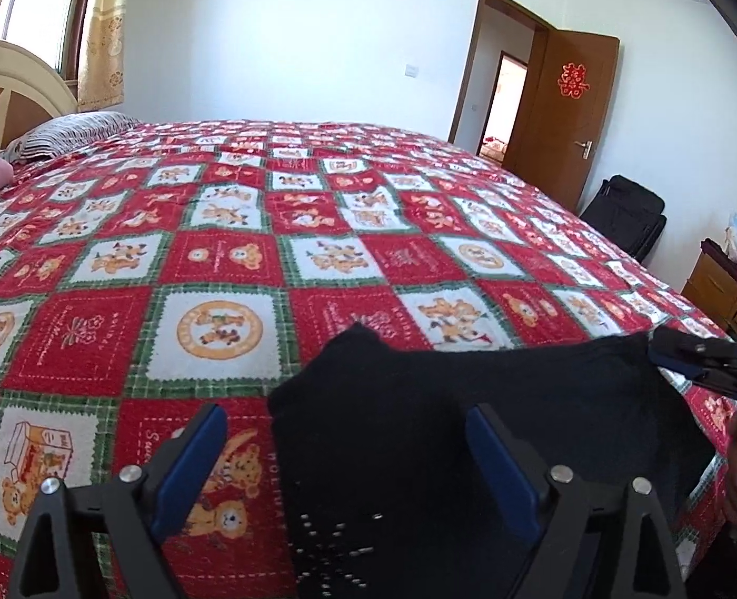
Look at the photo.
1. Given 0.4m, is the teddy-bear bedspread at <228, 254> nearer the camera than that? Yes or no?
yes
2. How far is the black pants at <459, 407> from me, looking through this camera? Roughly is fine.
0.14m
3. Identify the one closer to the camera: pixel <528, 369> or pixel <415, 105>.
pixel <528, 369>
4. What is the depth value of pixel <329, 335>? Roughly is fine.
0.20m
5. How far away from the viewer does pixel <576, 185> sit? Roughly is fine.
2.06m
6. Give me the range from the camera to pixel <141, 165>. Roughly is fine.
0.43m
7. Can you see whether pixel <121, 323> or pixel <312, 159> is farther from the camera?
pixel <312, 159>
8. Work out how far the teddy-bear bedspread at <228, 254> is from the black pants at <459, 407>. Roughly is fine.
0.21m
